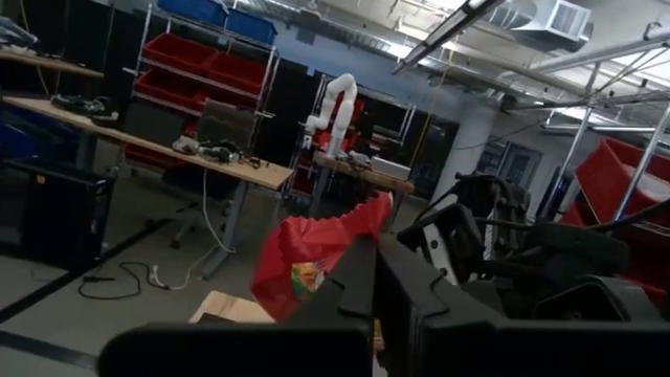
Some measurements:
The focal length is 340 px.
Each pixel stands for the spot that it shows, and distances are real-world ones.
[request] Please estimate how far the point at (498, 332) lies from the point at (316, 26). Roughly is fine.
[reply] Just about 5.09 m.
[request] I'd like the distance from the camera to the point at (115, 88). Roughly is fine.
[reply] Its depth is about 3.36 m.
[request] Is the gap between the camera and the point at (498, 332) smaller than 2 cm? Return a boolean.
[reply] False
